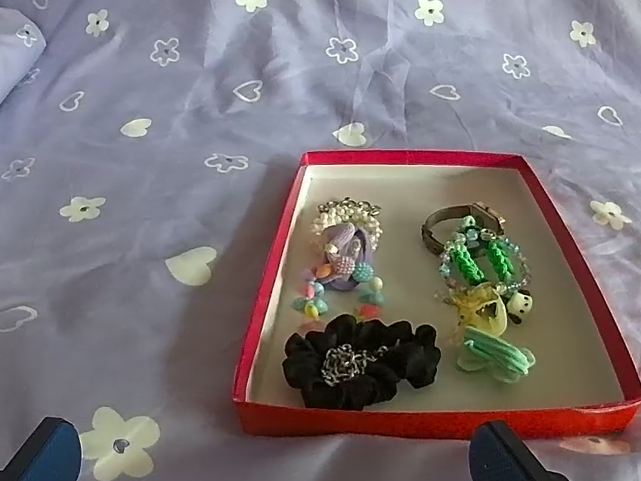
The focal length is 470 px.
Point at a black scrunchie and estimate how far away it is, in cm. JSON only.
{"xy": [353, 364], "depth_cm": 23.9}
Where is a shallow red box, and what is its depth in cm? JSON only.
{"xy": [583, 364], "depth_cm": 22.5}
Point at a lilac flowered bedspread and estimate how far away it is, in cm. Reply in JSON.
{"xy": [8, 111], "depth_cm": 56.2}
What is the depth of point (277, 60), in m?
0.538
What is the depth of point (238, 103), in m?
0.525
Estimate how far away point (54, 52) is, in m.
0.600
